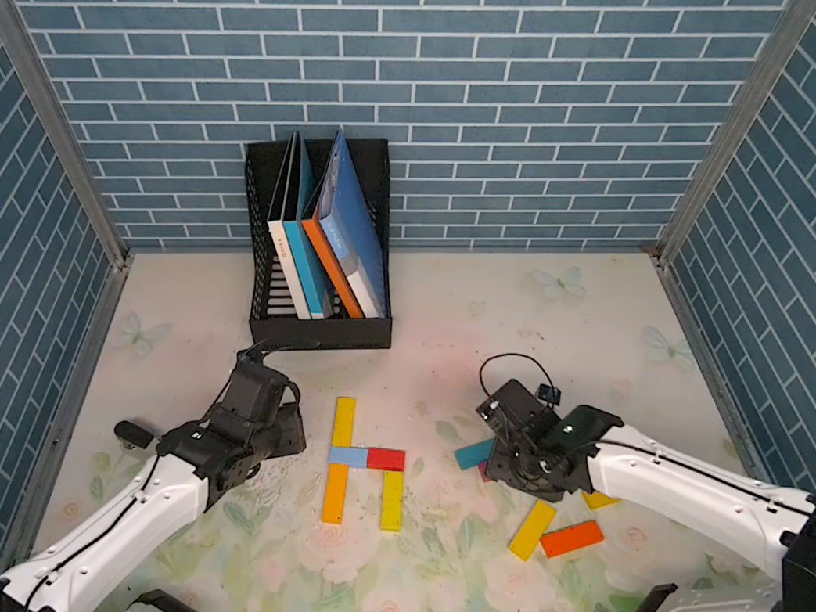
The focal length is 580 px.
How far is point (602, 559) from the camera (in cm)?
84.0
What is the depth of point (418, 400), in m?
1.007
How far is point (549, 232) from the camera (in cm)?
124.8
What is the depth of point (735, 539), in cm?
48.1
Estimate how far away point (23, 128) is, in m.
0.951
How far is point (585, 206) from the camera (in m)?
1.184
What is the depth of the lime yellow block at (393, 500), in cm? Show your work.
Edge pixels: (391, 530), (395, 470)
Real span ≈ 9.0 cm
Span in the image = sqrt((395 - 391)^2 + (530 - 470)^2) = 60 px
Distance from the camera = focal length * real span / span in the image = 580 * 9.0 / 60 = 87.0 cm
